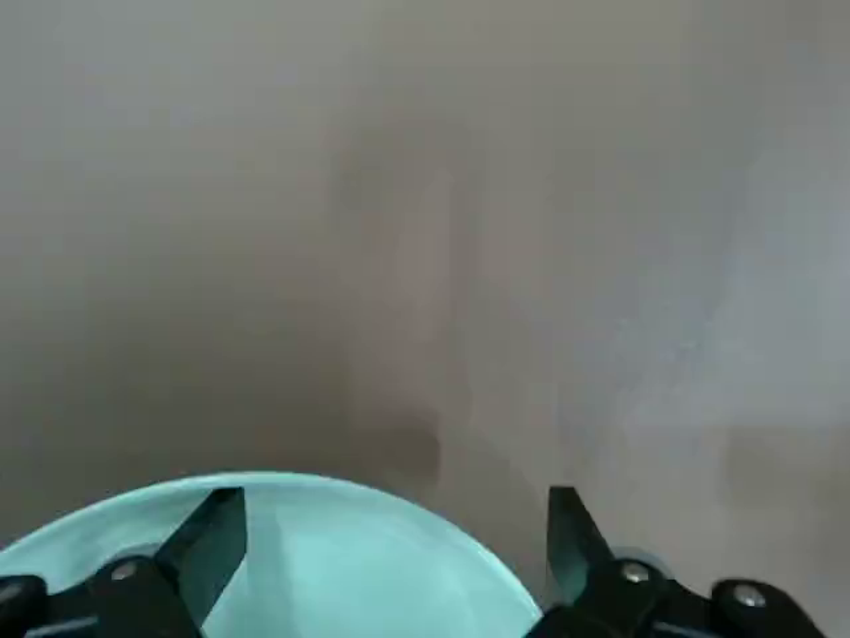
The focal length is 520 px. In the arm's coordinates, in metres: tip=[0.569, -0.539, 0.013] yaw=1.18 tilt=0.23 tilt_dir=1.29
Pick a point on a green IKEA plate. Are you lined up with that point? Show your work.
Green IKEA plate: pixel (334, 572)
Where the gripper would land: (400, 493)
Offset right in the picture ≈ -0.020 m
Offset up in the picture ≈ -0.021 m
Picture right, in the arm's axes = (cos(yaw), sin(yaw)) = (cos(1.18), sin(1.18)) = (0.381, 0.925)
Picture up, in the arm's axes = (-sin(yaw), cos(yaw)) = (-0.925, 0.381)
Move = offset right × picture right + offset up × picture up = -0.020 × (0.381, 0.925) + (-0.021) × (-0.925, 0.381) = (0.012, -0.027) m
Target = tip + move = (0.569, -0.539) + (0.012, -0.027) = (0.581, -0.566) m
Length of the move = √(0.012² + (-0.027)²) = 0.030 m
Lined up (within 0.02 m)? 0.030 ≥ 0.02, so no
